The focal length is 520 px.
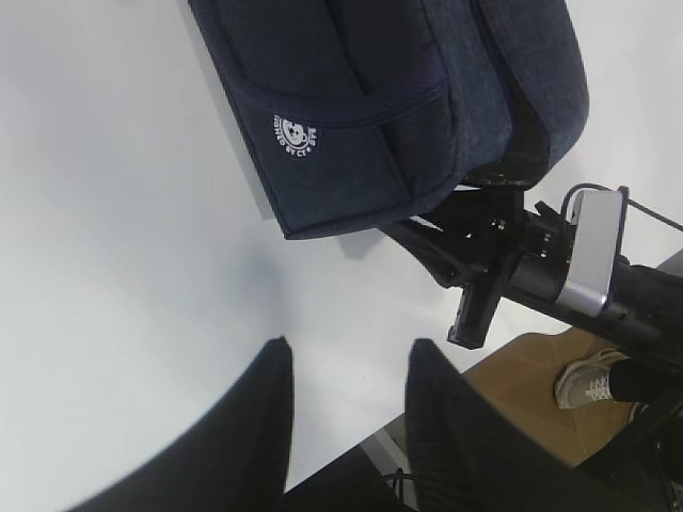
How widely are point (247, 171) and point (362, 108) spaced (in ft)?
0.50

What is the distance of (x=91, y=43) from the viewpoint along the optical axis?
1.118ft

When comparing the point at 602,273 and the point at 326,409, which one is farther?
the point at 326,409

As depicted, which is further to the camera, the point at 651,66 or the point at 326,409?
the point at 651,66

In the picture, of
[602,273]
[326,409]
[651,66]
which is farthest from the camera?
[651,66]

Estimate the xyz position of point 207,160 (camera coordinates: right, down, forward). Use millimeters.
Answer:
(-96, -56, 376)

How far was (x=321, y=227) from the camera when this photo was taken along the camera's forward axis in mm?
338

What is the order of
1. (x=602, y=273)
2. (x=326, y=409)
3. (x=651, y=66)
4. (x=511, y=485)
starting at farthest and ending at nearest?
(x=651, y=66), (x=326, y=409), (x=602, y=273), (x=511, y=485)

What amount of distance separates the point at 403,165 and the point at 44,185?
0.23 m

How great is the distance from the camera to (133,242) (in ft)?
1.16

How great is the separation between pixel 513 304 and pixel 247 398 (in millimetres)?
470

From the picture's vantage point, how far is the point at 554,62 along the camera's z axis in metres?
0.29

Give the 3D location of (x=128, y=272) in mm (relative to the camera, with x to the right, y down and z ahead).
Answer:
(-142, 22, 352)

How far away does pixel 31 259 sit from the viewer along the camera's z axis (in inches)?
12.83

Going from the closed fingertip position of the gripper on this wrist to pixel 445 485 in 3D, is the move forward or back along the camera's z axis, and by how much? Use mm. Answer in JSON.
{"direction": "back", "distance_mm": 37}

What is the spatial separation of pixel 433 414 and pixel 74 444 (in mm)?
326

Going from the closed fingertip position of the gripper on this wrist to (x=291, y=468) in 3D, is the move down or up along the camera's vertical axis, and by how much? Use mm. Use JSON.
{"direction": "down", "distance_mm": 143}

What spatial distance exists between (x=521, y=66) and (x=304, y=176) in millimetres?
138

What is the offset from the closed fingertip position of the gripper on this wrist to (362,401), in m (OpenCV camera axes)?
(0.014, 0.101, 0.319)

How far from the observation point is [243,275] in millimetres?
389

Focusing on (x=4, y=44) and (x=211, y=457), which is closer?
(x=211, y=457)

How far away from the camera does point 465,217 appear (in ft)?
1.02

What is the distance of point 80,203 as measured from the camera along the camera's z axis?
33.8 centimetres

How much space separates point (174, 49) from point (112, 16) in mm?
42

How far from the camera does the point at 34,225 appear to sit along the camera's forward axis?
1.071 ft

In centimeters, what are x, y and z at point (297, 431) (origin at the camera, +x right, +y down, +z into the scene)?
(-3.5, 15.0, 41.1)

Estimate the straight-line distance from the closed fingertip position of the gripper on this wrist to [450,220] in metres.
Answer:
0.21
